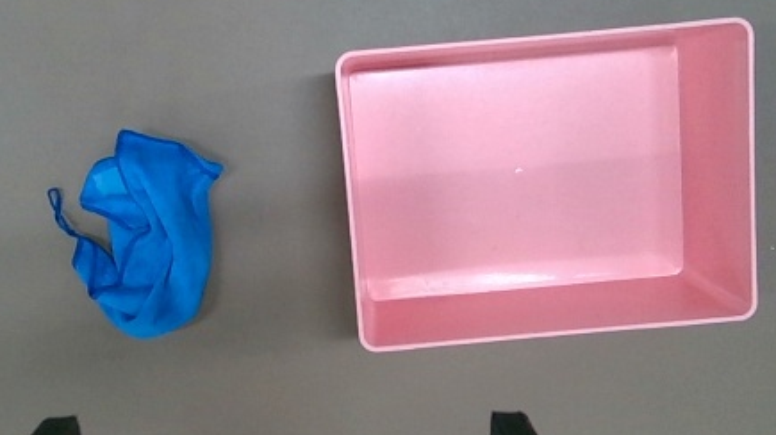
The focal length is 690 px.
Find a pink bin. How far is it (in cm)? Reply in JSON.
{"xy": [552, 186], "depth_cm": 63.3}
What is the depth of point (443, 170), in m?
0.633
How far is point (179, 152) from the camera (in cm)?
62.6
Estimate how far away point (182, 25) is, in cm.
62.6
